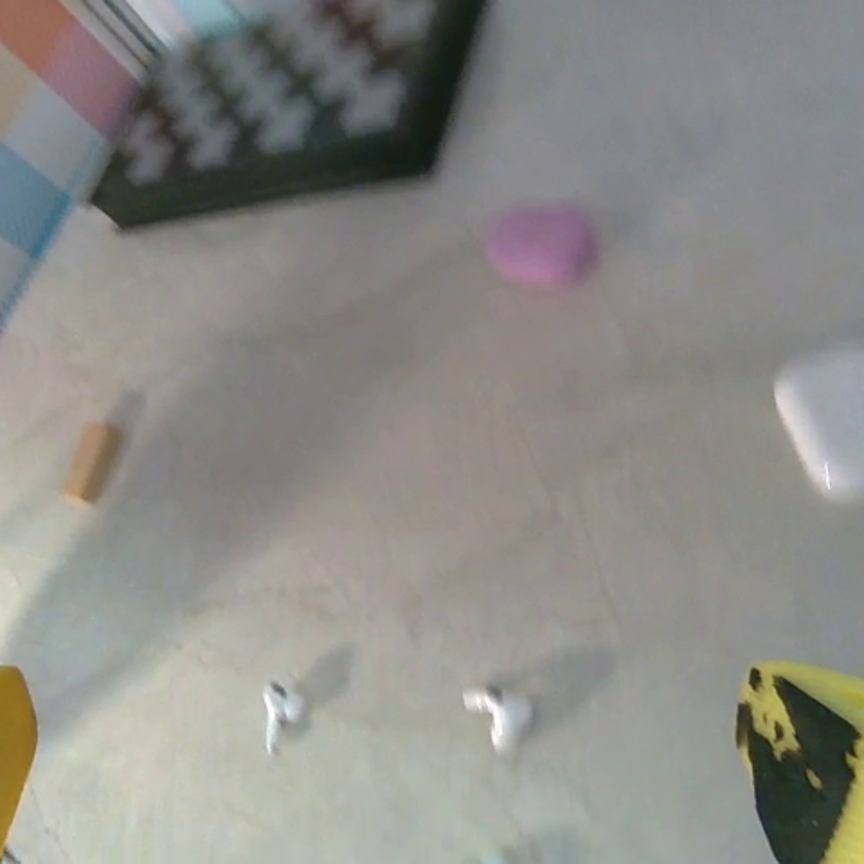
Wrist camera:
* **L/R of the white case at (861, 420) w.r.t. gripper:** right
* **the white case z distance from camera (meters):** 0.265
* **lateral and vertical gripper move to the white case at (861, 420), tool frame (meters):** 0.183 right, 0.040 down
